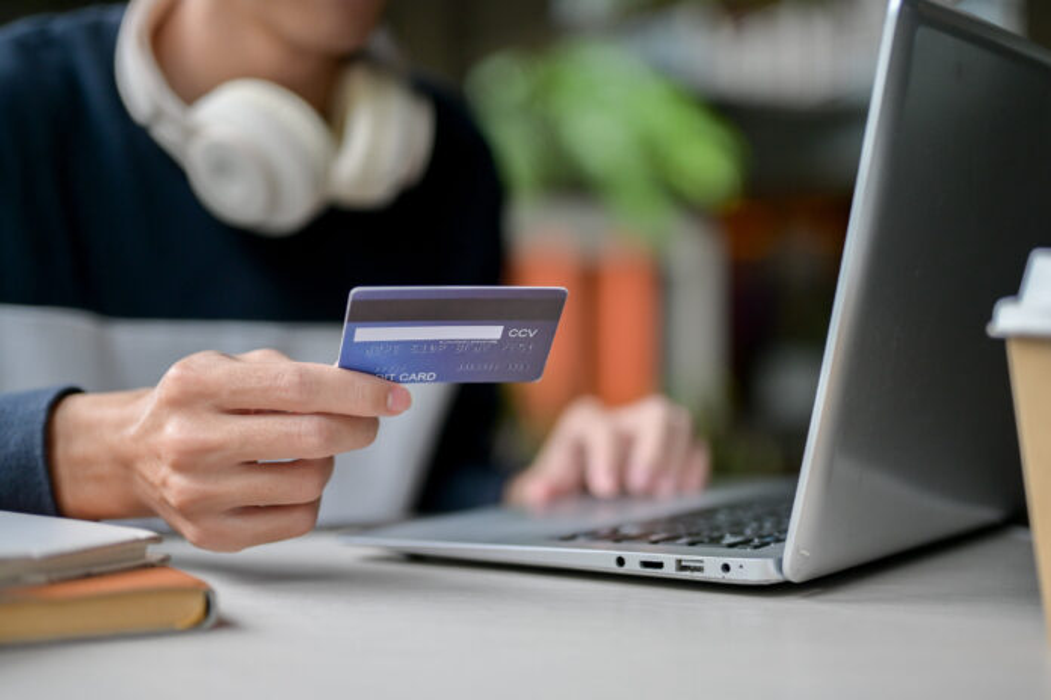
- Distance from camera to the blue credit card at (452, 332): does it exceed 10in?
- Yes.
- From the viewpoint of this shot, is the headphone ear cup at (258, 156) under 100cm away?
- Yes.
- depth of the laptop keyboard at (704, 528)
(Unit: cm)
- Approximately 64.8cm.
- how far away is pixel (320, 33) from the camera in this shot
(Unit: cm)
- Approximately 86.6cm.
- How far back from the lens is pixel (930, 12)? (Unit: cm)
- Approximately 53.1cm.
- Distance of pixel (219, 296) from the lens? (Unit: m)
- Approximately 0.921m.
